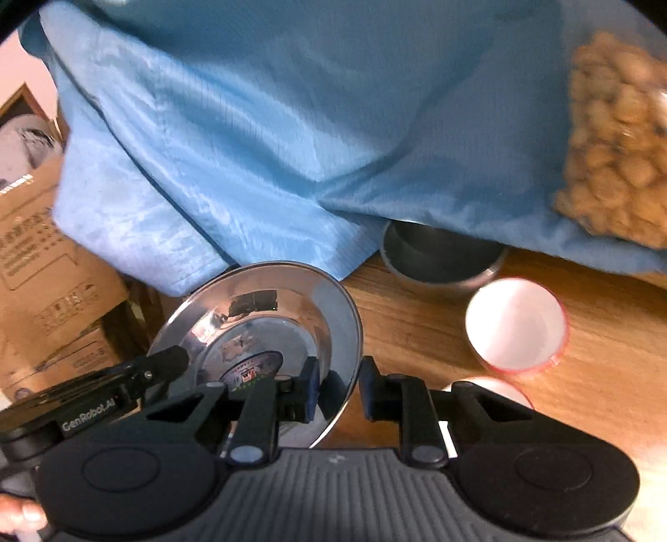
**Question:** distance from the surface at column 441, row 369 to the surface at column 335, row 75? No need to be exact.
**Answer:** 11 inches.

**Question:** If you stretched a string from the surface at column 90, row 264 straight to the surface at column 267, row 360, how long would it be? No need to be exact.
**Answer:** 10 inches.

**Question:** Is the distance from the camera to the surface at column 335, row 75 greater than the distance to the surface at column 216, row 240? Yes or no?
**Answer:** No.

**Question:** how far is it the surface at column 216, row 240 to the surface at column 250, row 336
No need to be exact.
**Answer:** 5 inches.

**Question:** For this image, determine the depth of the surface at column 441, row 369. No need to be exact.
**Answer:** 10 inches.

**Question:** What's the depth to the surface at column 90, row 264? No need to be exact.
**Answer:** 11 inches.

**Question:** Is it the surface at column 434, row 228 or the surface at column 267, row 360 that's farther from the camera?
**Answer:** The surface at column 434, row 228.

